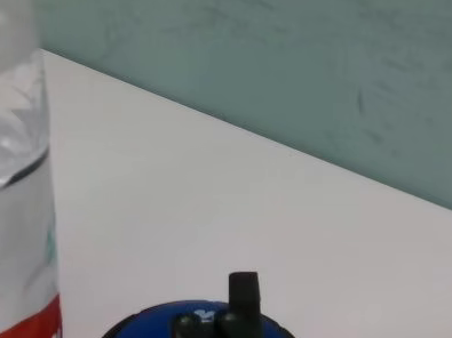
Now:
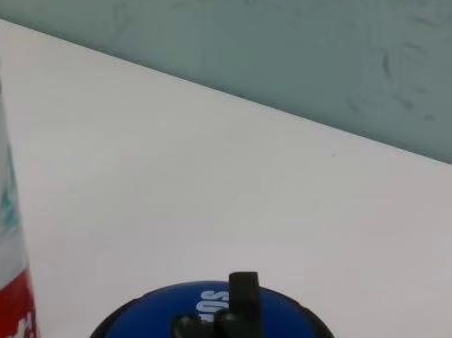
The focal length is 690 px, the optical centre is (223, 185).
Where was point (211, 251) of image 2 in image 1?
[196, 269]
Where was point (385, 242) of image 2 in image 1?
[353, 267]
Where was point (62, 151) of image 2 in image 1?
[57, 167]
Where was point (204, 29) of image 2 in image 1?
[192, 55]
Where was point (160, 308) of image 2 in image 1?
[157, 324]
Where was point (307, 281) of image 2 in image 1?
[283, 300]
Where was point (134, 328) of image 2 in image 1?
out of view
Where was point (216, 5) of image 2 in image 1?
[206, 34]
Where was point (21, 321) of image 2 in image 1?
[53, 336]
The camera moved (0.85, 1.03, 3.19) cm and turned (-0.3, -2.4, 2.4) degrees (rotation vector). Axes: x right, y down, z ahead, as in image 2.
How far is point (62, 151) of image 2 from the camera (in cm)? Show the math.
Same point in image 1: (57, 167)
Lens distortion: small
Corrected for the turn = (57, 167) rotated by (0.3, 2.4, -2.4) degrees = (87, 170)
Parallax in x = 87 - 62 = 25 px
Pixels from centre = 87 - 223 = -136 px
Depth = (focal length * move right - pixels from centre * move ahead) / parallax = (690 * 0.85 - (-136) * 3.19) / 25 = (586.5 - (-433.84)) / 25 = 1020.34 / 25 = 40.8 cm
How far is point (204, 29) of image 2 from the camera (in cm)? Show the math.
Same point in image 1: (192, 55)
Lens distortion: small
Corrected for the turn = (192, 55) rotated by (0.3, 2.4, -2.4) degrees = (215, 52)
Parallax in y = 52 - 29 = 23 px
Pixels from centre = 52 - 185 = -133 px
Depth = (focal length * move down - pixels from centre * move ahead) / parallax = (690 * 1.03 - (-133) * 3.19) / 23 = (710.7 - (-424.27)) / 23 = 1134.97 / 23 = 49.3 cm
